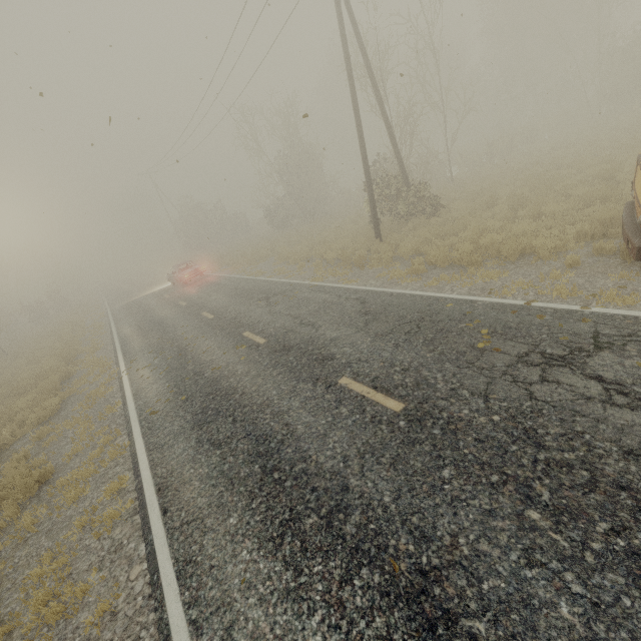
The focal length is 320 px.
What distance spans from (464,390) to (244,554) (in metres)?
3.61

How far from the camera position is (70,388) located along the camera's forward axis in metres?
12.3

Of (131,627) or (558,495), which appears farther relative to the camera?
(131,627)

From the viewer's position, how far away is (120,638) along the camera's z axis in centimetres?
365

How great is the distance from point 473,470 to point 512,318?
346cm

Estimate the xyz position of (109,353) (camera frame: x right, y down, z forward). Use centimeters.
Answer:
(-975, 151, 1483)

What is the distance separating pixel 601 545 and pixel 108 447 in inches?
345

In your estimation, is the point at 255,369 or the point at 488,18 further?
the point at 488,18

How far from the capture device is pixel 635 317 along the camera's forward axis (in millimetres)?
4949

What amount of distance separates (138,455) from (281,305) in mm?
6208

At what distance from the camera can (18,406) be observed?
10883 millimetres

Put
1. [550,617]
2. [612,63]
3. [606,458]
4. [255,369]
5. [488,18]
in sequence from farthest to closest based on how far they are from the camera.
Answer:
[488,18] → [612,63] → [255,369] → [606,458] → [550,617]

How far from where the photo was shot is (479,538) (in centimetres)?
303

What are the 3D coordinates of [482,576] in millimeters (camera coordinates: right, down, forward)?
(1402, 2218, 2777)

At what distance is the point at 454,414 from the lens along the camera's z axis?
14.4 feet

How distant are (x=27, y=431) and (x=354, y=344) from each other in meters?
10.7

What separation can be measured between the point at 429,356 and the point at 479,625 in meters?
3.75

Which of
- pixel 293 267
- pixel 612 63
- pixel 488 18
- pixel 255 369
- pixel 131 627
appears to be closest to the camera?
pixel 131 627

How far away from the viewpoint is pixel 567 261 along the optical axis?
7.18 metres

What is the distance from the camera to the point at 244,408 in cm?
641

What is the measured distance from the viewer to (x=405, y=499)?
11.9 ft

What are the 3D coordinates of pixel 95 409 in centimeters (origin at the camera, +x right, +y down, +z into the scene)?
(-682, 269, 972)

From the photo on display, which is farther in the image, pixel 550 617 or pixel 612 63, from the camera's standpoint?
pixel 612 63
